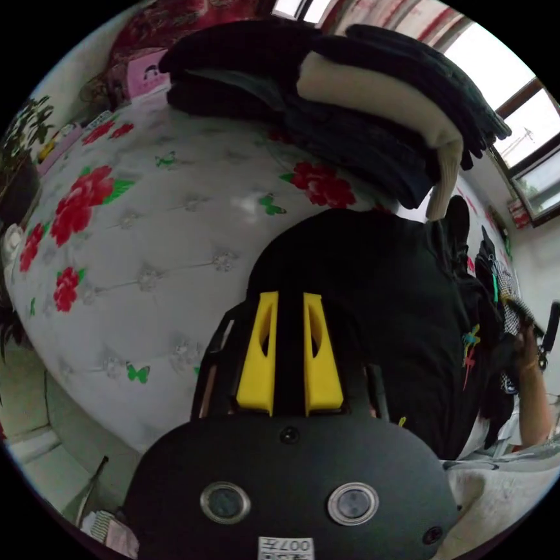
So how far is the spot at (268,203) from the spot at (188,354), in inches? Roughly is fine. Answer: My estimate is 12 in.
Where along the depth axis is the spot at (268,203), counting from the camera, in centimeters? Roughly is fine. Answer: Roughly 34 cm.
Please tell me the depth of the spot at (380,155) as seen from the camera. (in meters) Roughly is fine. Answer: That's 0.29 m.
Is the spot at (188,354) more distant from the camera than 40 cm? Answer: nope
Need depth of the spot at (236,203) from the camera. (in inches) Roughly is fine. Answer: That's 13 in.
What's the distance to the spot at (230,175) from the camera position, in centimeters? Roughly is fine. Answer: The spot at (230,175) sits about 34 cm away.
